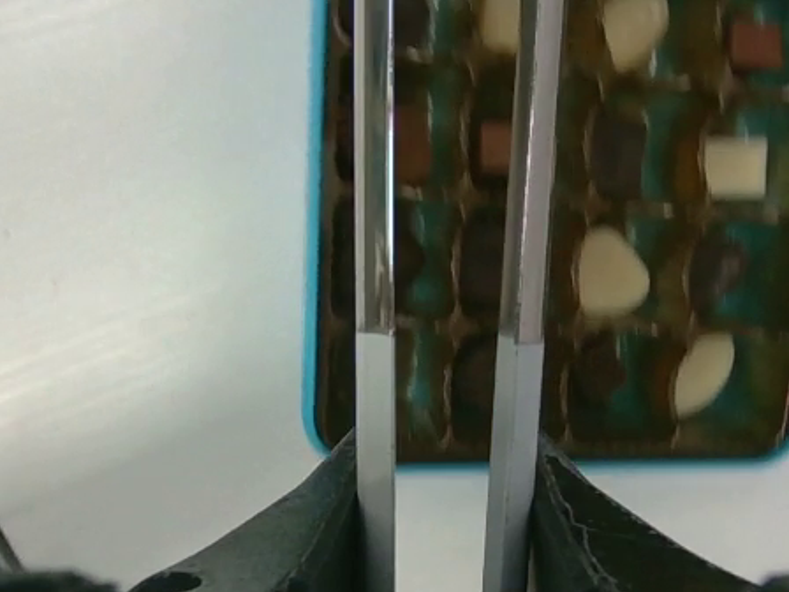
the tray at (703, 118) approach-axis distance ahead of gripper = 149 millimetres
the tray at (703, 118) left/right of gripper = right
